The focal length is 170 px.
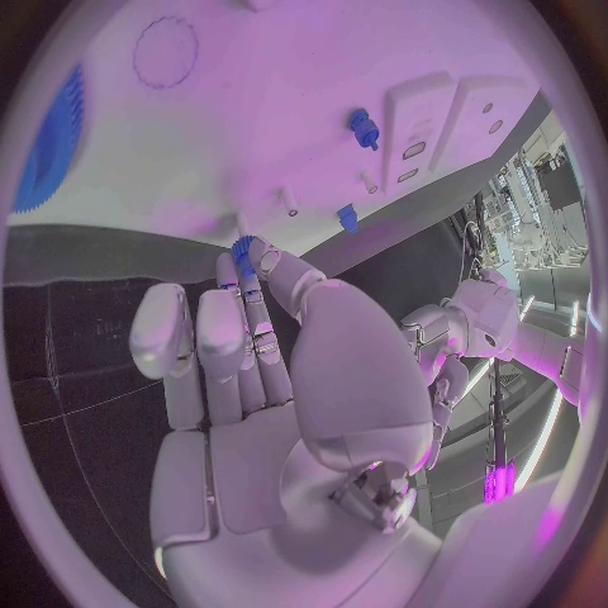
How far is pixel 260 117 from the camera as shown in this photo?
64 mm

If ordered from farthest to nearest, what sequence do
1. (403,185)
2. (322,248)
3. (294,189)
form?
(322,248) > (403,185) > (294,189)

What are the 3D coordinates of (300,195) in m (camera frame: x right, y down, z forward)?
(0.003, -0.077, 0.140)

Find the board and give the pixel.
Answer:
[253, 114]

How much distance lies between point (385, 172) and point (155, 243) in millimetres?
211

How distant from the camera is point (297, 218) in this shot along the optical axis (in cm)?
17.3

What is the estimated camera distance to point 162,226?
9.6 cm

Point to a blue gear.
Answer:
(51,141)

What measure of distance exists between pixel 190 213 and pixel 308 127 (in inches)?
3.57

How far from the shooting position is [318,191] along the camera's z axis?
0.471ft

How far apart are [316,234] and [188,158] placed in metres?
0.19

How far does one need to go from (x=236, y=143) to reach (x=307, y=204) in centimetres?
9.4

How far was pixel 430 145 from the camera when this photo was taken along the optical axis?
3.93 inches

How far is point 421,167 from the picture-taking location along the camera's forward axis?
0.13 meters

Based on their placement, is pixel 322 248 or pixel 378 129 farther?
pixel 322 248

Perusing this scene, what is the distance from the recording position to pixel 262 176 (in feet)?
0.34

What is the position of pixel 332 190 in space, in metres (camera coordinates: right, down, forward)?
(0.033, -0.087, 0.148)

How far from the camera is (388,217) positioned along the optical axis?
0.27 meters

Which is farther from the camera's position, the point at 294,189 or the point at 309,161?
the point at 294,189
